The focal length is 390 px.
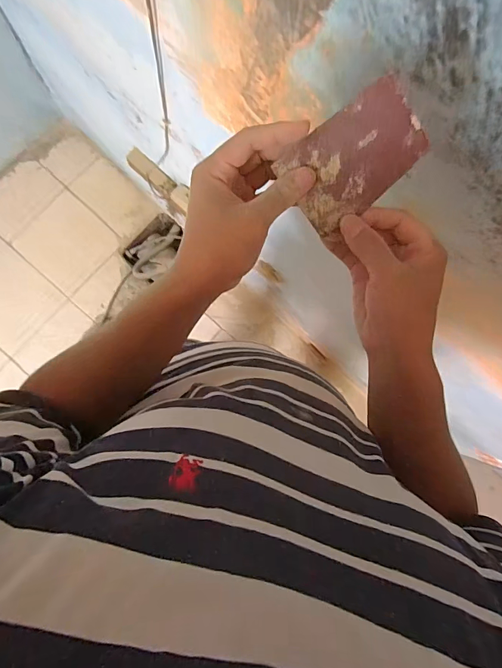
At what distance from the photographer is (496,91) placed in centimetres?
33.7

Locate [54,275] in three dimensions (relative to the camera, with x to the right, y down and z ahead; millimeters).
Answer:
(-749, -222, 1500)

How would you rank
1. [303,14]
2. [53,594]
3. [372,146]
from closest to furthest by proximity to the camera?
[53,594], [372,146], [303,14]

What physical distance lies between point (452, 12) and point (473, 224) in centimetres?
23.3

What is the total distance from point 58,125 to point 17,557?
1.753 metres

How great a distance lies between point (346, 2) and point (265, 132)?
0.202 meters

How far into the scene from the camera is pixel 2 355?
4.799 ft

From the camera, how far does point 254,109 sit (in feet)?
2.005

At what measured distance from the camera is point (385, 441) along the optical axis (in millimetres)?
384

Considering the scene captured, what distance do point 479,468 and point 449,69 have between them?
1623mm

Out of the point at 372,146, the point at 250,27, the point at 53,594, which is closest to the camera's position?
the point at 53,594

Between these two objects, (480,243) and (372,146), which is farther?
(480,243)

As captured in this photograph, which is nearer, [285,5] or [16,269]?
[285,5]

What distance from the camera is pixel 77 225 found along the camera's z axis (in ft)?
5.007

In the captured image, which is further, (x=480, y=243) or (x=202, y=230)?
(x=480, y=243)

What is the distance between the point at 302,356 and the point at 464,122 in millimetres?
1225

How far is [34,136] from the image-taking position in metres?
1.513

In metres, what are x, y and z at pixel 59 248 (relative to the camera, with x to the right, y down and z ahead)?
(-0.739, -0.330, 1.516)

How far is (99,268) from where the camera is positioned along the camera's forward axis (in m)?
1.509

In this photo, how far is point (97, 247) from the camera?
4.986ft

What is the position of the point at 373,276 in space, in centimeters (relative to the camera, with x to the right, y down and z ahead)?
(9.9, -4.6, 31.7)

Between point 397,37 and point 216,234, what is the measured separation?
0.850ft

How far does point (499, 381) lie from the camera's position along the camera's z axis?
72.8 cm
